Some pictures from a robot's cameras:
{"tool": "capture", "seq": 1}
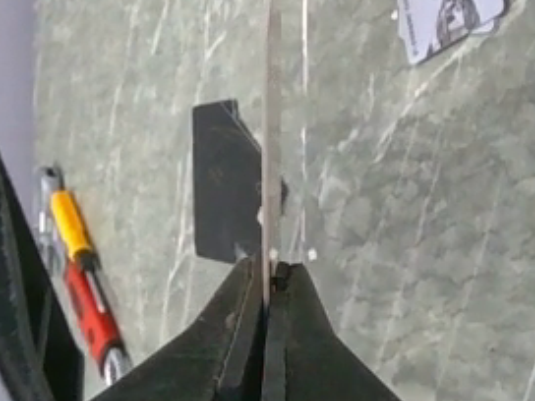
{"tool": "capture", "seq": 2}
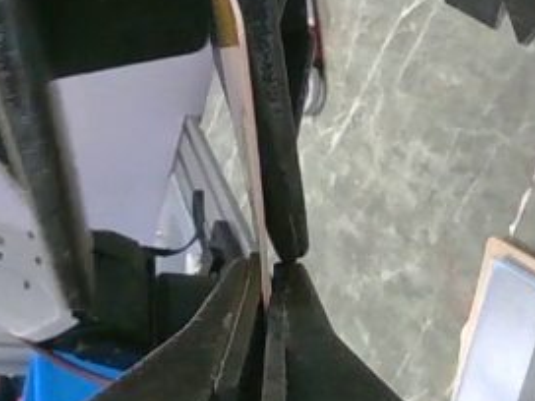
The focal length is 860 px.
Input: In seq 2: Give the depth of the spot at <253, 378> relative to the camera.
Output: It's 9.7 cm away.
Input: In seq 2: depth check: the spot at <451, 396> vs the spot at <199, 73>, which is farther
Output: The spot at <199, 73> is further.
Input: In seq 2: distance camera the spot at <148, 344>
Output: Maybe 60.0 cm.
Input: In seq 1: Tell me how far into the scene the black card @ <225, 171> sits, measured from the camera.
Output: Roughly 47.9 cm.
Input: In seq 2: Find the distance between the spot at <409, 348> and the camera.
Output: Estimated at 43.3 cm.
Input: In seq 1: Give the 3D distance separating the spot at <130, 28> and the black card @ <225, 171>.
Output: Looks like 18.2 cm.
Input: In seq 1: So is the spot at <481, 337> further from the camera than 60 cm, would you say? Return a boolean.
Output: False
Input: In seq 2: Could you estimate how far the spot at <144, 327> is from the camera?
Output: I'd estimate 60.0 cm.
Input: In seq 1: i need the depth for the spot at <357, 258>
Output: The spot at <357, 258> sits about 37.5 cm away.
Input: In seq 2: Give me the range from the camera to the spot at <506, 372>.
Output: That's 34.4 cm.
